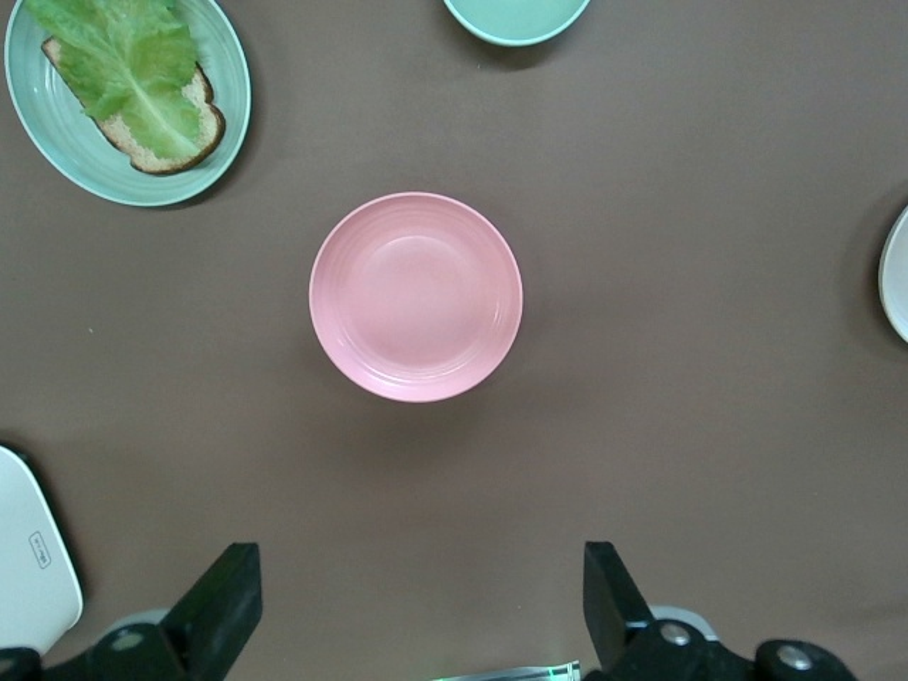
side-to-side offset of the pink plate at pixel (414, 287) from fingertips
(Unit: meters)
Left by 0.032 m.
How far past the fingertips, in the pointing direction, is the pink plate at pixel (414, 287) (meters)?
0.376 m.
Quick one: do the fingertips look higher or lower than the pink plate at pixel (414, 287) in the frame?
Lower.
